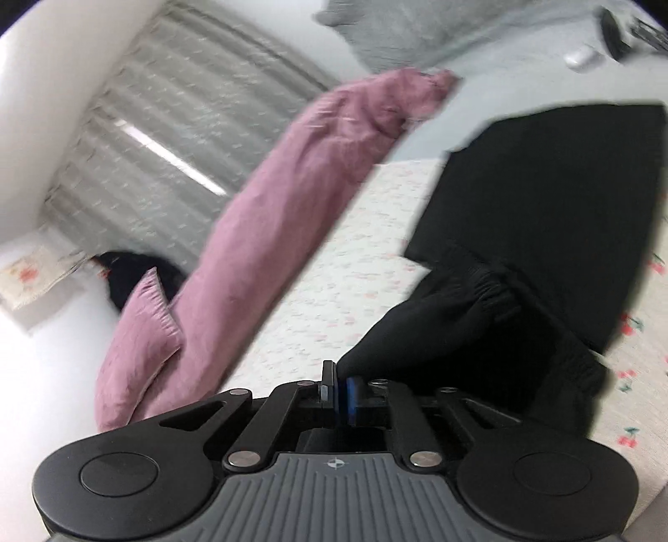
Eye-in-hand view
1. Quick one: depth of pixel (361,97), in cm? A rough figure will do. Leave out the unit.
66
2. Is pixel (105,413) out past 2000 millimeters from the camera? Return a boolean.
false
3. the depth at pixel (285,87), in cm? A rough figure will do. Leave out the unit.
191
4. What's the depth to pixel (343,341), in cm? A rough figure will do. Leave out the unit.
37
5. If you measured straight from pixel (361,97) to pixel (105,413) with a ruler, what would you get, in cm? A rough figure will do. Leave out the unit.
120
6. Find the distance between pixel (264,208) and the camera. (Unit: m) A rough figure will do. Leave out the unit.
0.70
